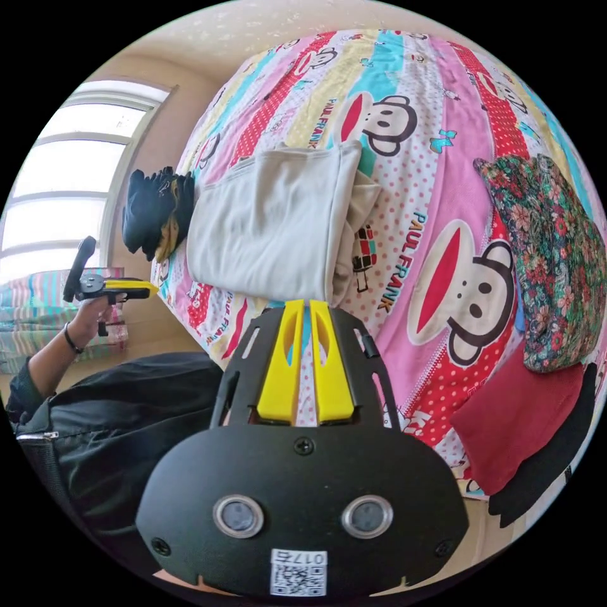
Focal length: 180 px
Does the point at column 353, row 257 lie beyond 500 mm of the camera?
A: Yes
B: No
B
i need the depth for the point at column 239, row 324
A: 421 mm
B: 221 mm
A
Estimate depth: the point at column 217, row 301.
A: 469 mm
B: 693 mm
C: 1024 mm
A
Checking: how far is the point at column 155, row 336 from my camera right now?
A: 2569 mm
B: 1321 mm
B
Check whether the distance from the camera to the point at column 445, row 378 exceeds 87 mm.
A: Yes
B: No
A
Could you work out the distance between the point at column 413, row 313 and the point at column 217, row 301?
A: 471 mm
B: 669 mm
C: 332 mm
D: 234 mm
A
